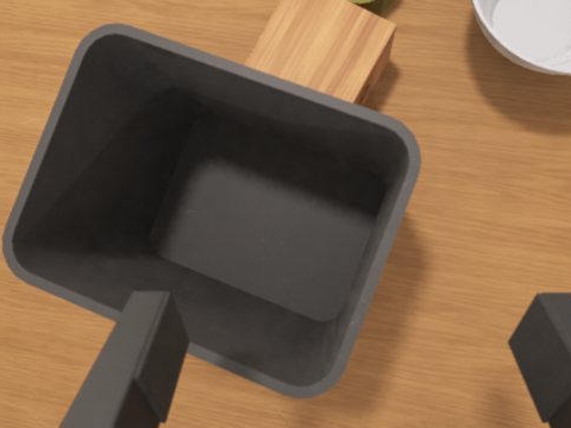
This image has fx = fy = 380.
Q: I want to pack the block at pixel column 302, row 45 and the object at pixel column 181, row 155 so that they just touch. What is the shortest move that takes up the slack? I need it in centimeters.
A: 0.9 centimetres.
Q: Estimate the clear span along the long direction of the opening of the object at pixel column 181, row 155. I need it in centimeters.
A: 14.4 centimetres.
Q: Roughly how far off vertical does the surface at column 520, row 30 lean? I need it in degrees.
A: 90 degrees.
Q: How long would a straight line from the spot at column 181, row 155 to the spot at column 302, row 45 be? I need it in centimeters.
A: 11.4 centimetres.
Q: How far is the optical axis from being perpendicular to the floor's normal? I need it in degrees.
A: 79 degrees.
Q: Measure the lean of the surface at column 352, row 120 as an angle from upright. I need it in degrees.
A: 1 degree.
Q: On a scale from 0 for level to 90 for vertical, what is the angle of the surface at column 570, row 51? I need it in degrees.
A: 53 degrees.
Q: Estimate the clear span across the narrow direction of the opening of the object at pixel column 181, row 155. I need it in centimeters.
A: 10.7 centimetres.
